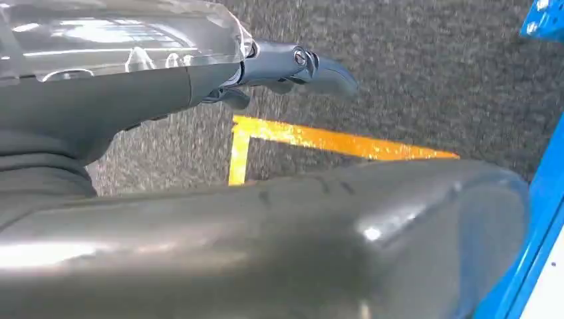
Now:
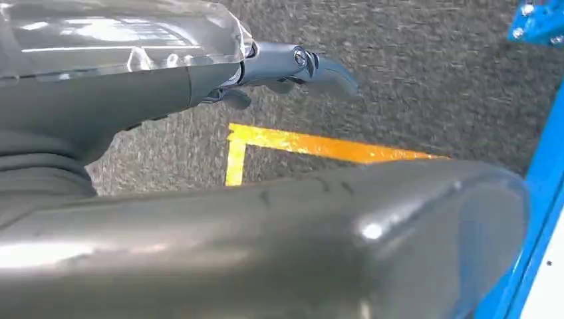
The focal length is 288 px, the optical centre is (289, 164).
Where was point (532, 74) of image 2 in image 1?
[543, 71]
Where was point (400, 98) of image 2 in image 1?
[406, 93]
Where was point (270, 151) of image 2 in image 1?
[274, 144]
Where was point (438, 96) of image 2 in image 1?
[446, 91]
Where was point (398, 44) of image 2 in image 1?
[406, 38]
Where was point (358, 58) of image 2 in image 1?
[365, 52]
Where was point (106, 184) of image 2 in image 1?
[110, 173]
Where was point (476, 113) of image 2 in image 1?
[484, 109]
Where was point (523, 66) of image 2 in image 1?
[535, 63]
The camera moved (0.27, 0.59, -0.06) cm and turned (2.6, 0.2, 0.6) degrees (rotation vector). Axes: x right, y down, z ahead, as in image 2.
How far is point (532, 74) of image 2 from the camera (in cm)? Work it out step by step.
Match in image 1: (543, 71)
Lens distortion: small
Without the rotation = (543, 71) rotated by (-2.6, -0.2, -0.6) degrees = (537, 83)
Shift in y = 83 - 74 = 9 px, too small to triangulate
Depth by eye ~ 19.8 cm
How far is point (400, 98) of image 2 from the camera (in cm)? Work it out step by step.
Match in image 1: (406, 93)
Lens distortion: small
Without the rotation = (406, 93) rotated by (-2.6, -0.2, -0.6) degrees = (403, 106)
Shift in y = 106 - 98 = 8 px, too small to triangulate
Depth by eye ~ 23.1 cm
